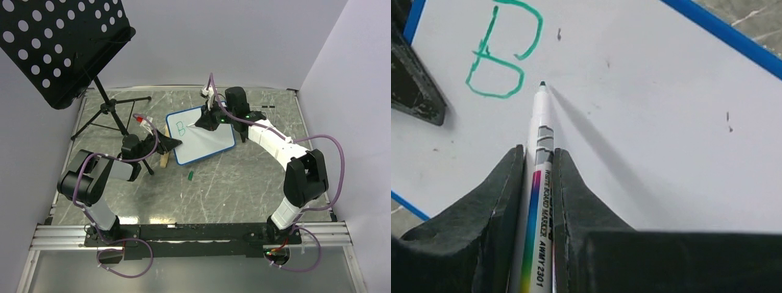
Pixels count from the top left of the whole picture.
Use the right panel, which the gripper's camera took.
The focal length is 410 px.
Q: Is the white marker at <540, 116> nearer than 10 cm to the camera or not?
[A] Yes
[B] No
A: [B]
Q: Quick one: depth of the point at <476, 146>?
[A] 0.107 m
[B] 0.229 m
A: [B]
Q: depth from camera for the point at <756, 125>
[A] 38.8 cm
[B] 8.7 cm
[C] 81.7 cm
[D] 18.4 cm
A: [D]
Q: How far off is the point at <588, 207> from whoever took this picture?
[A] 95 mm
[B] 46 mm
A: [A]
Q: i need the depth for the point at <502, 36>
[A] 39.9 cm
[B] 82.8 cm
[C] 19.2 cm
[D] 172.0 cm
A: [C]
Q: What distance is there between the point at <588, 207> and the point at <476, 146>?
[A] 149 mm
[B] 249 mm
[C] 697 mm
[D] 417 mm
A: [A]
